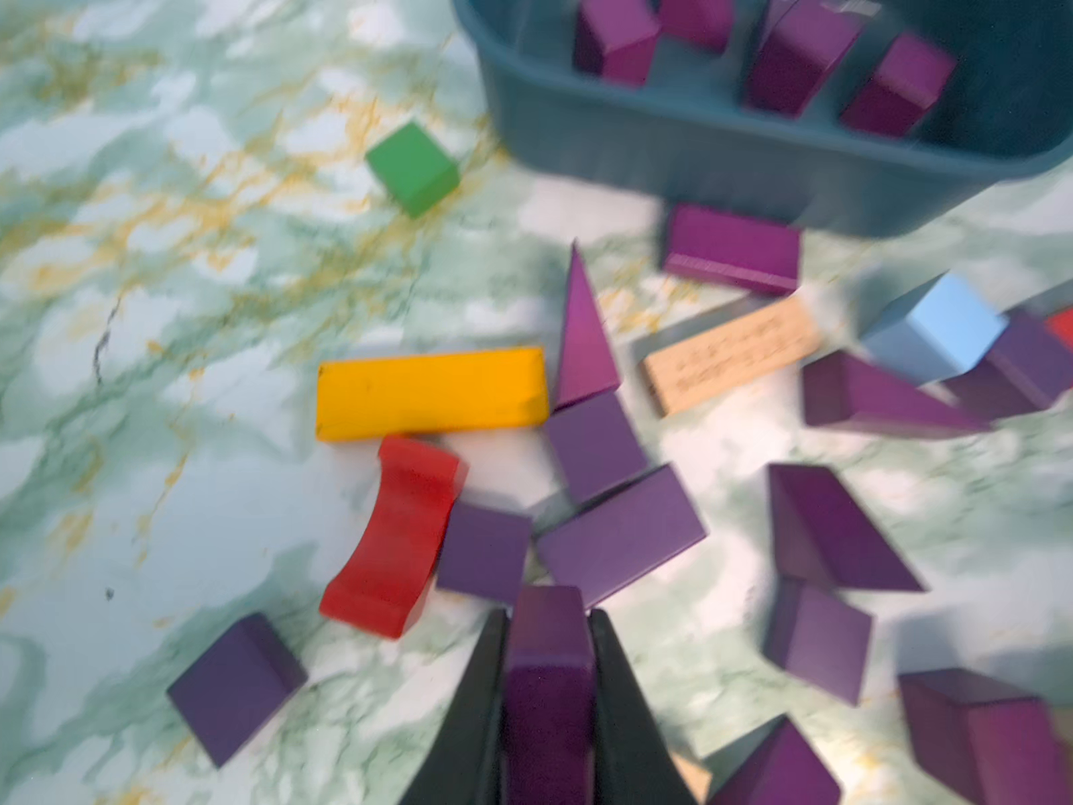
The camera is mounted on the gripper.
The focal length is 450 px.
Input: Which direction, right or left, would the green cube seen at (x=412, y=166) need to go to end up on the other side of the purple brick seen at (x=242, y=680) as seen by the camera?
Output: left
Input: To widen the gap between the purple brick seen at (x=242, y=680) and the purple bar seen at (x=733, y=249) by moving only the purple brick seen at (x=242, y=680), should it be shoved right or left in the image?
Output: left
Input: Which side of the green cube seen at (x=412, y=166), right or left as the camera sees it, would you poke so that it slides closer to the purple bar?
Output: left
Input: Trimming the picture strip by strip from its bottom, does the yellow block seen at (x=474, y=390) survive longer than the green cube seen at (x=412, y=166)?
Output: no
